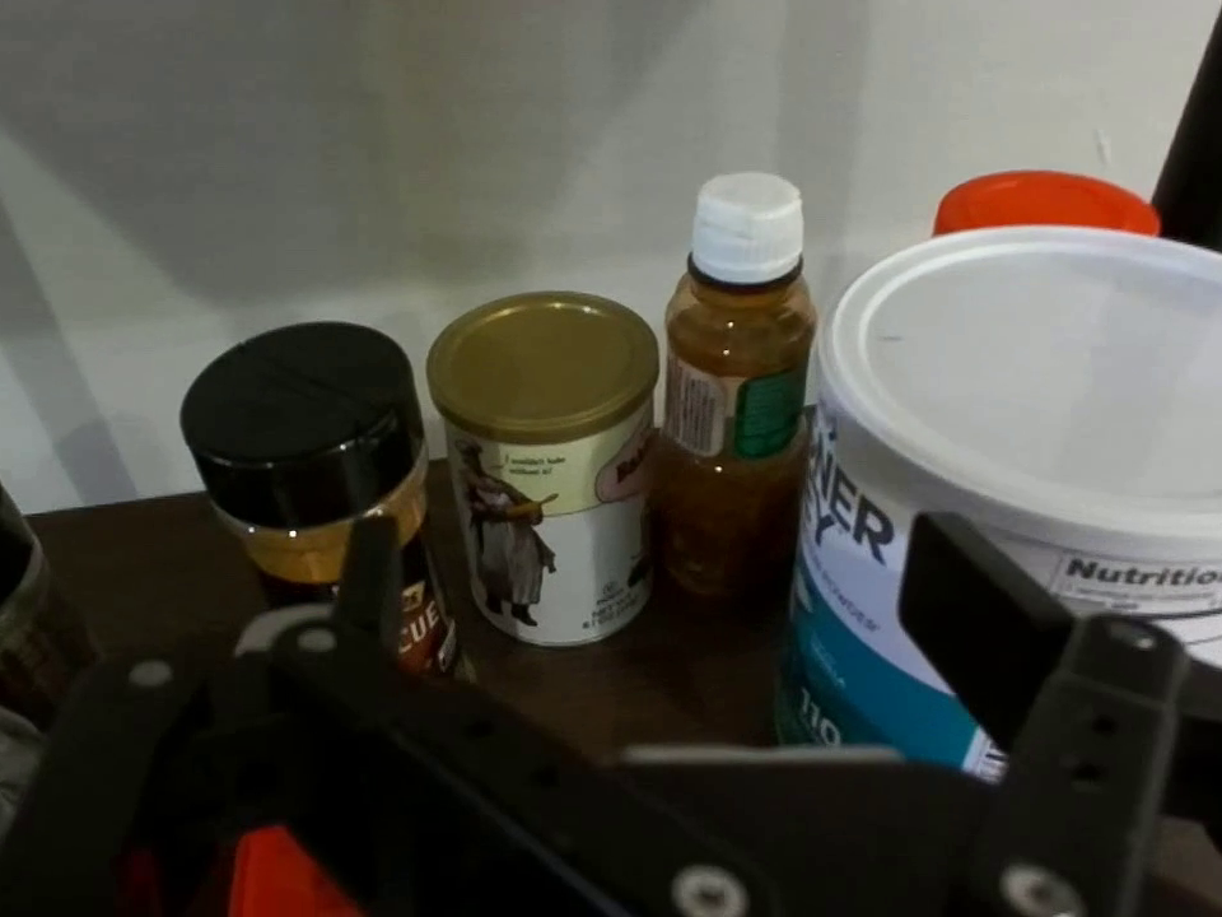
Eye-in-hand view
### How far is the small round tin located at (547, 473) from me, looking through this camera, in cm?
It's roughly 26.9 centimetres from the lens.

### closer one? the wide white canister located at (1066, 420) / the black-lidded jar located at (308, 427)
Pretty sure it's the wide white canister.

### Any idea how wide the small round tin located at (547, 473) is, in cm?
roughly 6.2 centimetres

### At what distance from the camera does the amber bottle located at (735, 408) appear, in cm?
The depth is 27.8 centimetres.

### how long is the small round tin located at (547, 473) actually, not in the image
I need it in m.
I'd guess 0.120 metres.

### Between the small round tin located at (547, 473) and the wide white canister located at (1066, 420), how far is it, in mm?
Close to 130 millimetres.

